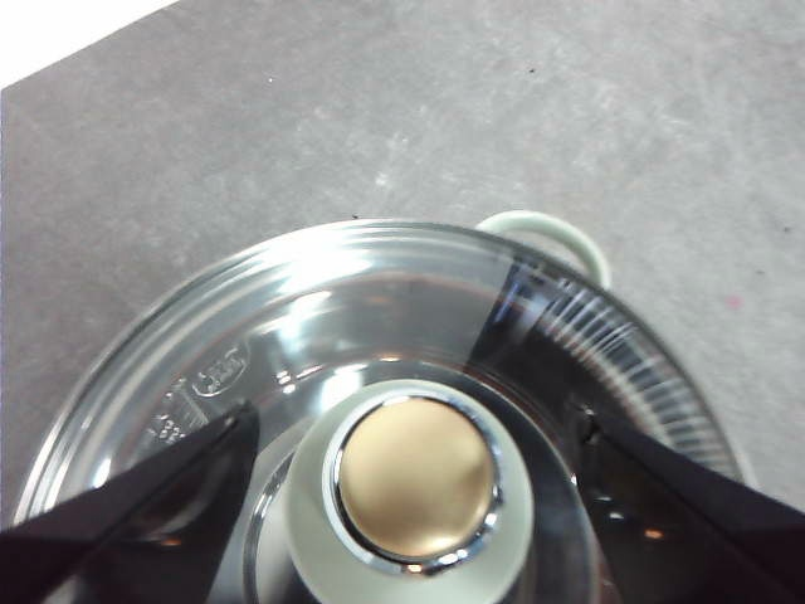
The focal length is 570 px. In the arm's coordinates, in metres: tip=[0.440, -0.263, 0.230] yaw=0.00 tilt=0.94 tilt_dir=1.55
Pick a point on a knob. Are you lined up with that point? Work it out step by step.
Knob: at (415, 476)
Where the gripper would land if lowered straight down: (410, 436)
Offset right in the picture ~ 0.002 m
Offset up in the picture ~ -0.009 m
Picture right, in the arm's axes = (cos(yaw), sin(yaw)) = (cos(0.00), sin(0.00)) = (1.000, 0.000)
Picture up, in the arm's axes = (-sin(yaw), cos(yaw)) = (0.000, 1.000)
Move = offset right * picture right + offset up * picture up = 0.002 * (1.000, 0.000) + (-0.009) * (0.000, 1.000) = (0.002, -0.009) m
Goal = tip + move = (0.440, -0.263) + (0.002, -0.009) = (0.442, -0.272) m
Length of the move = sqrt(0.002**2 + (-0.009)**2) = 0.009 m
Lined up (within 0.02 m)? 0.009 < 0.02, so yes
